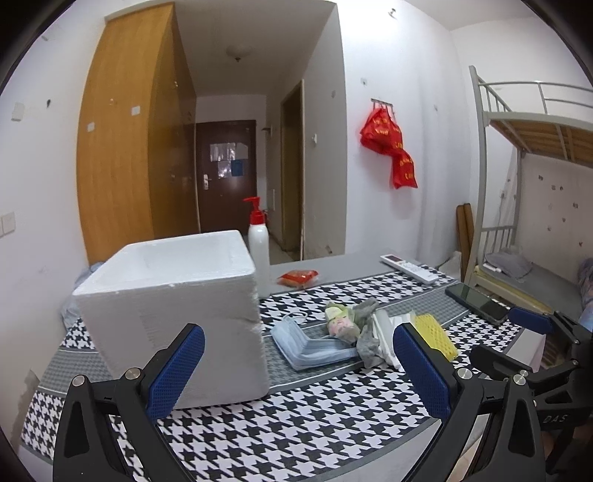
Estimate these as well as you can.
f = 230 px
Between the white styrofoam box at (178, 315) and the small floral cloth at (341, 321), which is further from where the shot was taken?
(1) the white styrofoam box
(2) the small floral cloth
(2) the small floral cloth
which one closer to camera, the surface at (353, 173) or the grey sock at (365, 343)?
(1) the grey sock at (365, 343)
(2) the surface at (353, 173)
(1) the grey sock at (365, 343)
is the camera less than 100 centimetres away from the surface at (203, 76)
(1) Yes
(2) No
(2) No
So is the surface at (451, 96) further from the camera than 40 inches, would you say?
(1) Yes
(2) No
(1) Yes
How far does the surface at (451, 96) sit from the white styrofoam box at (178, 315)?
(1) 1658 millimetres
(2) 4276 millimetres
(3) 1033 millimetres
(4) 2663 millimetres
(4) 2663 millimetres
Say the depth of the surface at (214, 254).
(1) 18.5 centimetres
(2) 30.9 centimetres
(2) 30.9 centimetres
